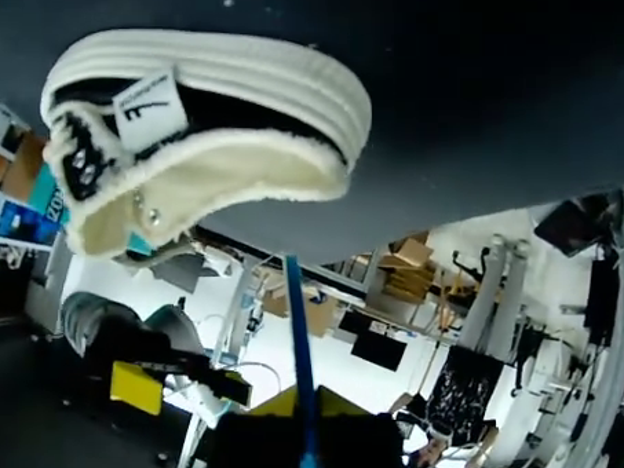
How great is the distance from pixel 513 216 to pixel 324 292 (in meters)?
1.223

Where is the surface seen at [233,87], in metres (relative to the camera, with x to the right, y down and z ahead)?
(-0.032, -0.063, 0.108)

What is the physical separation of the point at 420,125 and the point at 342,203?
0.151m

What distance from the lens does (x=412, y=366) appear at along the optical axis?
314.5cm

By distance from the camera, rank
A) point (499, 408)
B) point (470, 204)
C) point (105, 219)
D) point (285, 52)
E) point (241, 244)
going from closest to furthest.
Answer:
point (285, 52) < point (105, 219) < point (470, 204) < point (241, 244) < point (499, 408)

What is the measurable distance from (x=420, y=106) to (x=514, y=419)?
15.615ft

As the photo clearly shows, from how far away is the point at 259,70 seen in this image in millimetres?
107

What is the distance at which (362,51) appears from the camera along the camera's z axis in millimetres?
105

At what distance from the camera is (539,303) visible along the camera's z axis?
7.606 feet

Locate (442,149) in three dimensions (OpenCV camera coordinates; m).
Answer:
(0.072, -0.049, 0.145)

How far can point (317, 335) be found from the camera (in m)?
1.860

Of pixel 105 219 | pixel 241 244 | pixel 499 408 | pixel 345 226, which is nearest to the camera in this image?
pixel 105 219

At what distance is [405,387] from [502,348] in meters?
2.136

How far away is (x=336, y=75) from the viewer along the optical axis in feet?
0.378

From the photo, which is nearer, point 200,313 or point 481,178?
point 481,178

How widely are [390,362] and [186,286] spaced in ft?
8.153

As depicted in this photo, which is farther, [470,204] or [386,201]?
[386,201]

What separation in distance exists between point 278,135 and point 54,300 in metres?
4.384

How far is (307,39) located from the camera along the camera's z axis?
107 mm

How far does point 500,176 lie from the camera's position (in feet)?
0.457

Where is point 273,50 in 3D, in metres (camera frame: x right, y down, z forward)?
(-0.016, -0.083, 0.109)

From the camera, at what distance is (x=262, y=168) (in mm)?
156

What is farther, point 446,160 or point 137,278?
point 137,278
